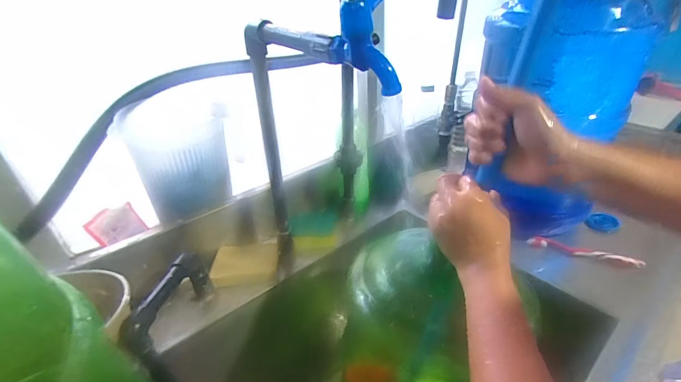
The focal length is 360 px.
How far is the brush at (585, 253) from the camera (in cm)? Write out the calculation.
Edge pixels: (527, 240), (643, 267)
True span across the line of sight ≈ 21.4 cm
Span in pixels = sqrt((643 - 527)^2 + (267 - 240)^2) = 119 px
Depth = focal length * true span / span in pixels = 360 * 21.4 / 119 = 64.7 cm
